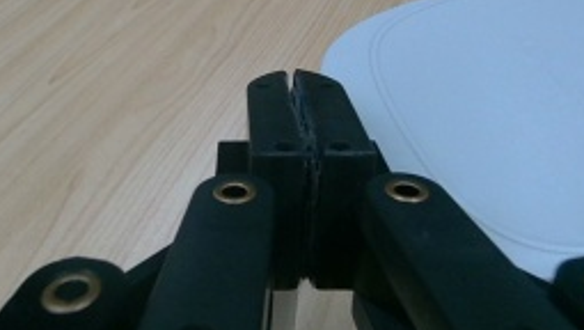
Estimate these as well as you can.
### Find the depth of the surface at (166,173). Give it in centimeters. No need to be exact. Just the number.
23

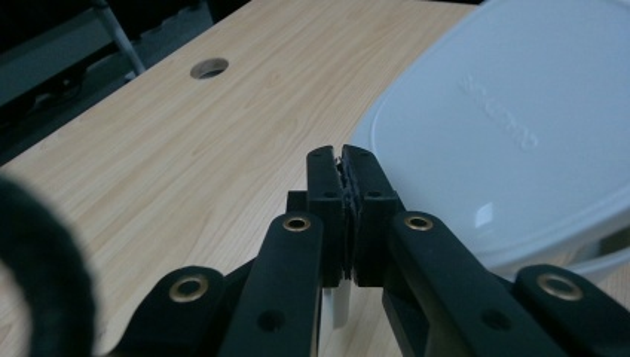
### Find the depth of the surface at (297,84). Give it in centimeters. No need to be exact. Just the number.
35

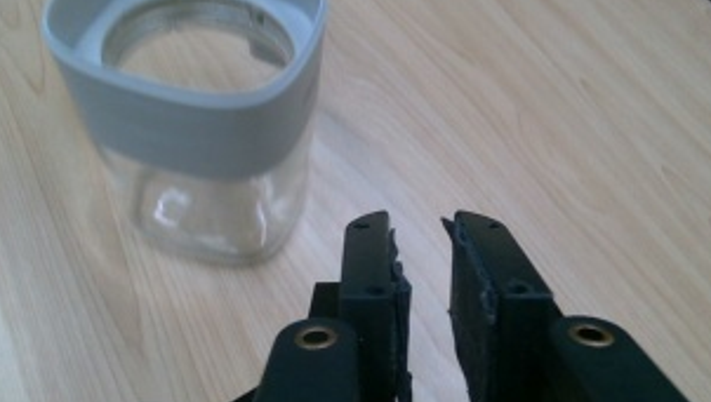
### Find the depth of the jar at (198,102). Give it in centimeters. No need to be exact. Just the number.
14

